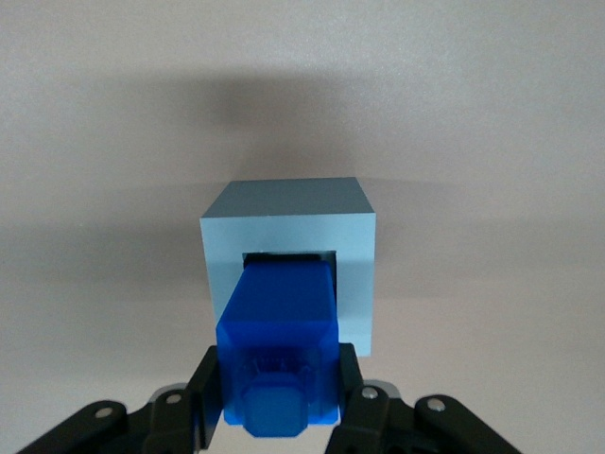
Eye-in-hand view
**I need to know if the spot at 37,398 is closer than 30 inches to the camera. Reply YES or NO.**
YES

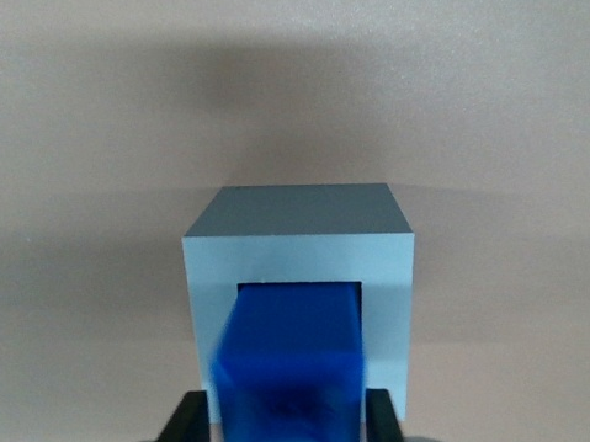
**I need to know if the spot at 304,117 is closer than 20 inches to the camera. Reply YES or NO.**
YES

